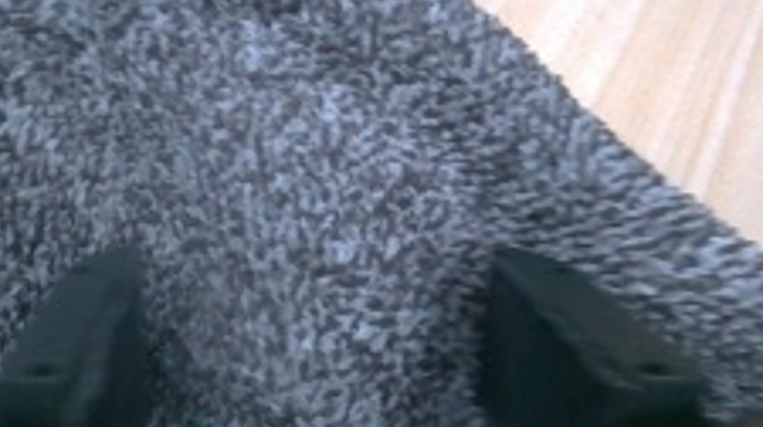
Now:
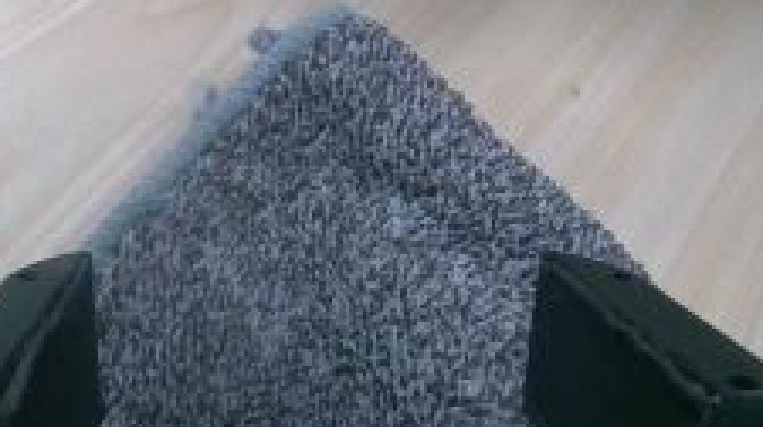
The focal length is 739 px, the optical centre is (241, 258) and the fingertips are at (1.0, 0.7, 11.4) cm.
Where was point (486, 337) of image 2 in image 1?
[363, 185]
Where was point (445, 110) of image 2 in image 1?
out of view
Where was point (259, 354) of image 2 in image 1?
[88, 236]
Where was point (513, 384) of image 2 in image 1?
[398, 242]
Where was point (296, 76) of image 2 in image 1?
out of view
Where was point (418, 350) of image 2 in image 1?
[277, 211]
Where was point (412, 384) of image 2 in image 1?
[270, 254]
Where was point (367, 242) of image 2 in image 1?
[214, 80]
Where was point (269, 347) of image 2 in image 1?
[101, 226]
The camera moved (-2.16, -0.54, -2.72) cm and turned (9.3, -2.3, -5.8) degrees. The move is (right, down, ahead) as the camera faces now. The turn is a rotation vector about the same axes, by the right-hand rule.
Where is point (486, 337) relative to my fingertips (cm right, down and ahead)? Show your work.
Match in image 1: (363, 185)
Lens distortion: small
Corrected for the turn = (363, 185) rotated by (-9.3, 2.3, 5.8) degrees = (394, 319)
Disparity in x = 394 - 486 = -92 px
Pixels from centre = 394 - 241 = 153 px
Depth = (focal length × move right - pixels from centre × move ahead) / disparity = (739 × (-2.16) - 153 × (-2.72)) / (-92) = (-1596.24 - (-416.16)) / (-92) = -1180.08 / (-92) = 12.8 cm
Right of the camera = (x - centre x) × depth / focal length = (486 - 241) × 12.8 / 739 = 4.2 cm
Down from the camera = (y - centre y) × depth / focal length = (337 - 258) × 12.8 / 739 = 1.4 cm
Offset = (right, down, depth) - fingertips = (4.2, 1.4, 12.8) - (1.0, 0.7, 11.4) = (3.2, 0.7, 1.4) cm
Would closing now pinch that exact spot? maybe
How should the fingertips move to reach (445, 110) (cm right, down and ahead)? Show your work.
Match in image 1: out of view, so can't triangulate
Estimated depth ≈ 15.0 cm
Right of the camera = (x - centre x) × depth / focal length = (445 - 241) × 15.0 / 739 = 4.1 cm
Down from the camera = (y - centre y) × depth / focal length = (110 - 258) × 15.0 / 739 = -3.0 cm
Offset = (right, down, depth) - fingertips = (4.1, -3.0, 15.0) - (1.0, 0.7, 11.4) = (3.1, -3.7, 3.6) cm
Would closing now pinch that exact spot? no
